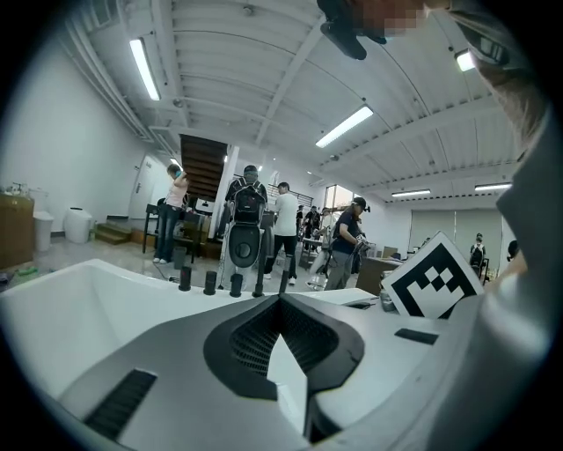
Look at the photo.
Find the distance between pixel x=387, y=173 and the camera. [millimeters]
2916 millimeters, roughly.

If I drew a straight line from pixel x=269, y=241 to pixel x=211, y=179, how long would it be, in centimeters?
The distance is about 436.6 centimeters.

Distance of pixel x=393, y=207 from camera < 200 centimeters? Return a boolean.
false

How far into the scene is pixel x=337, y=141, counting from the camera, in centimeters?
I'd say 237.9 centimeters.

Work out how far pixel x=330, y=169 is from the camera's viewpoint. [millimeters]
3225 millimeters.

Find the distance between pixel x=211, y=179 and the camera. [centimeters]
I'd say 381.2 centimeters.

